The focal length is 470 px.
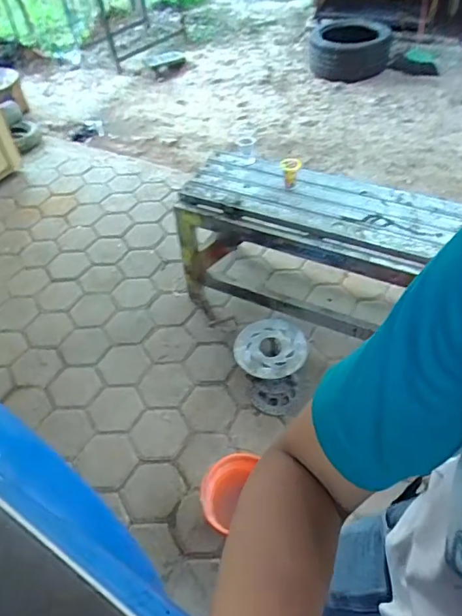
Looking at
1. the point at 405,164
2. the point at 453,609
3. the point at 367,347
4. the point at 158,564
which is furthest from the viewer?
the point at 405,164

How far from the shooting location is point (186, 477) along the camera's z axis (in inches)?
60.99

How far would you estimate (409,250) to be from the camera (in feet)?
4.688

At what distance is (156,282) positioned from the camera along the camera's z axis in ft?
7.137

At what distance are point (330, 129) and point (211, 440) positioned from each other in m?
1.828

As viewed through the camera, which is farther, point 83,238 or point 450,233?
point 83,238

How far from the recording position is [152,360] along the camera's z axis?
191.9 centimetres

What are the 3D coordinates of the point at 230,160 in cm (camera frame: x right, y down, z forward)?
(-0.1, -55.1, 175.2)

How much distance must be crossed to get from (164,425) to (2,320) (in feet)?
3.110

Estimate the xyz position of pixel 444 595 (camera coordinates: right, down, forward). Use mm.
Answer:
(182, 244, 397)

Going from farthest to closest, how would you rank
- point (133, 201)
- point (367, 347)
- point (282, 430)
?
point (133, 201), point (282, 430), point (367, 347)

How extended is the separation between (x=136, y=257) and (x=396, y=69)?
1729 mm

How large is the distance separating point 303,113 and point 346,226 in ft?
4.975

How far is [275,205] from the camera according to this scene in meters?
1.607

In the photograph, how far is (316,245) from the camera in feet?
4.939

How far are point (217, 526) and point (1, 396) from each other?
1015 millimetres

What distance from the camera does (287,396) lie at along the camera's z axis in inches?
65.57

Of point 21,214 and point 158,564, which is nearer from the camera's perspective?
point 158,564

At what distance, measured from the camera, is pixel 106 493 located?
1.525 meters

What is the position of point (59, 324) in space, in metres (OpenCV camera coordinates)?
(-0.726, 0.070, 1.975)

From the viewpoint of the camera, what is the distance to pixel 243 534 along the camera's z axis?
28.7 centimetres

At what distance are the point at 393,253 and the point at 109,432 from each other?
45.01 inches

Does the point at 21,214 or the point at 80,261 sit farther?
the point at 21,214
